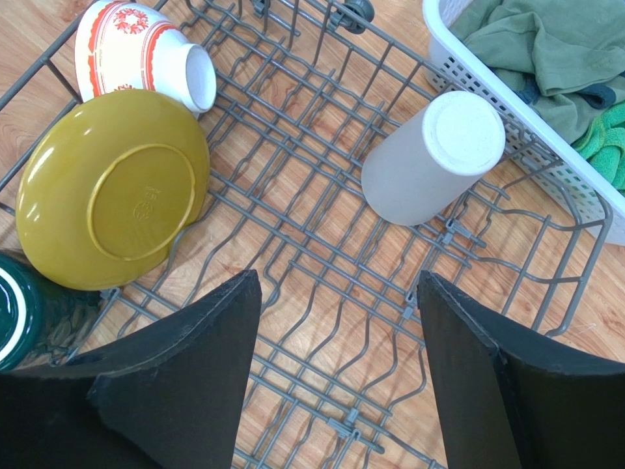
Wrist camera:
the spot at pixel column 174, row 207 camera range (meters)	0.330
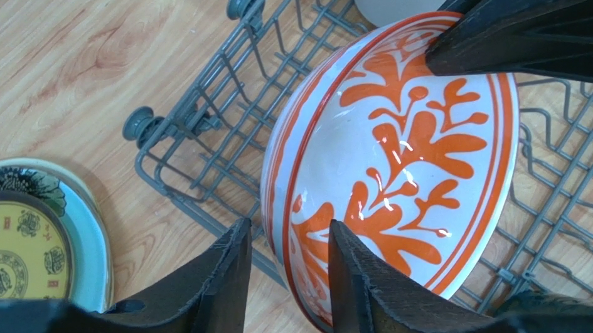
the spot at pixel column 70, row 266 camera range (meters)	0.324
